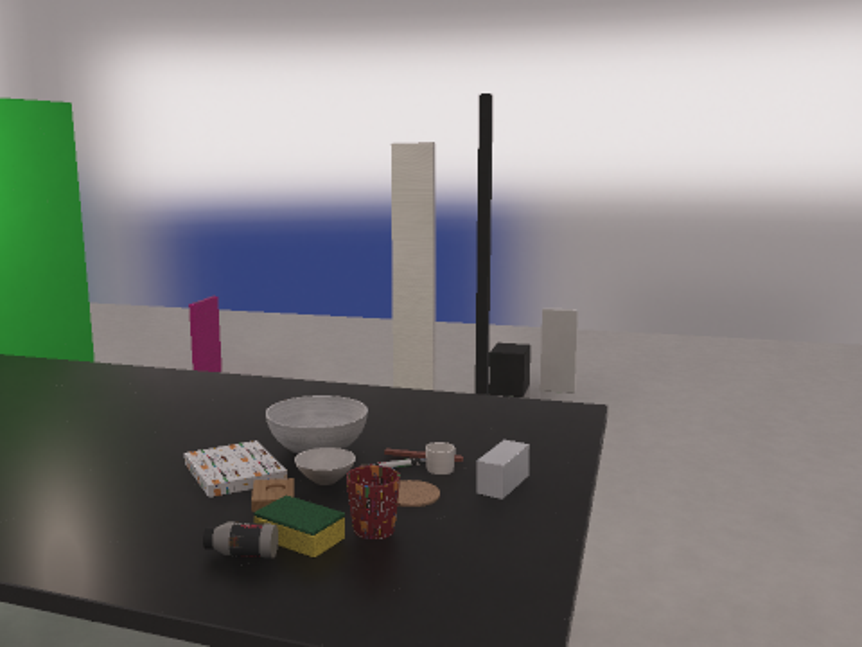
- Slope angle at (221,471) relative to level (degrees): 0
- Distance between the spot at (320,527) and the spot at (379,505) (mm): 88
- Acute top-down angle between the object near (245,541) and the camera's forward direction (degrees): 87
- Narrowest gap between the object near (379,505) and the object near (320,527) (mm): 14
